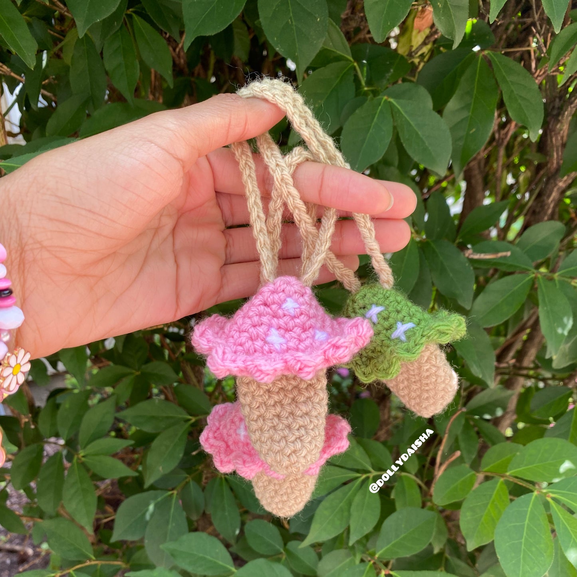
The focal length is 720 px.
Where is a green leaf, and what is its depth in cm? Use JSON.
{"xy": [471, 112], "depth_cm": 36.0}
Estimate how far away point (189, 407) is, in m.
0.456
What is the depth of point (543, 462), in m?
0.363
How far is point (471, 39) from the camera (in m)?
0.364
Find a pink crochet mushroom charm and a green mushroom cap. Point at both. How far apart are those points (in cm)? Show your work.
Pink crochet mushroom charm: pixel (282, 368), depth ~ 29.4 cm
Green mushroom cap: pixel (397, 331), depth ~ 31.9 cm
Gap in the image plane ~ 5.3 cm
Depth gap = 31.9 - 29.4 = 2.5 cm
Straight-line distance = sqrt(gap in the image plane**2 + depth gap**2) = sqrt(5.3**2 + 2.5**2) = 5.9 cm
